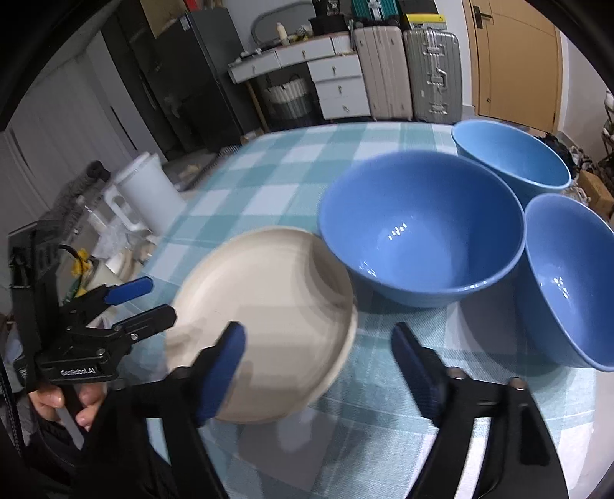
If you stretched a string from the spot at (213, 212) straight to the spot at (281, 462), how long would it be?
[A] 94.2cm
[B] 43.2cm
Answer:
B
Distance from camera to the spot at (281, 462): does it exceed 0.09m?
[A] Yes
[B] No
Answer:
A
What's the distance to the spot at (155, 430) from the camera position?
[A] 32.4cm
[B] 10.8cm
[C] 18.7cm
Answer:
C
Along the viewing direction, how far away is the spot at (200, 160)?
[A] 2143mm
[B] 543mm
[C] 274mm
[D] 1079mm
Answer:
A
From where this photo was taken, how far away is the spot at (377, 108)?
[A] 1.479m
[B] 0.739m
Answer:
A
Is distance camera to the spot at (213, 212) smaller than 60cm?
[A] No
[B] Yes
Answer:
B
